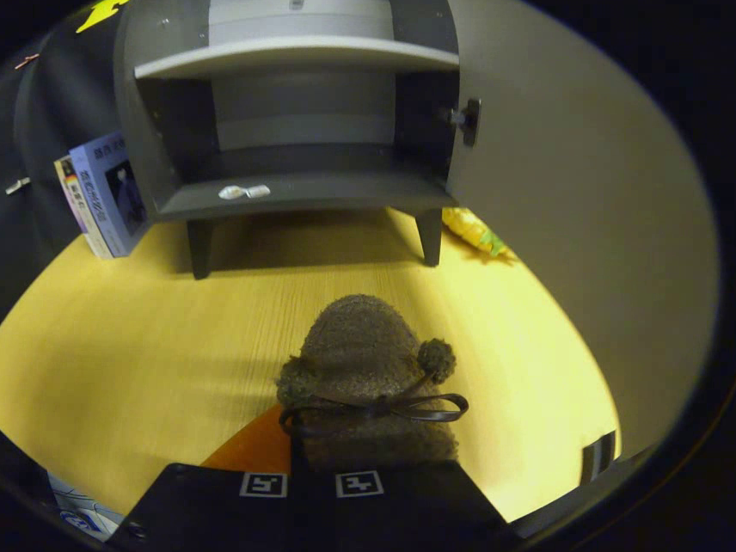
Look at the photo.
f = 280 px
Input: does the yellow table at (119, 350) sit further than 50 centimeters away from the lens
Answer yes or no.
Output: No.
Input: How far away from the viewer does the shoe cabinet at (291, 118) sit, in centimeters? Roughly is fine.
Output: 45 centimeters.
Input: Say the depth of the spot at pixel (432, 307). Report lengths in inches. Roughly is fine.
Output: 13 inches.
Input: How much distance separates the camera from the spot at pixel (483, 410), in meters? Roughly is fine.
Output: 0.23 meters.
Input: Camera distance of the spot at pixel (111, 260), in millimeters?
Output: 354 millimeters.
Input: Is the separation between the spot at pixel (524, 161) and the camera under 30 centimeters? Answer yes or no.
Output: Yes.
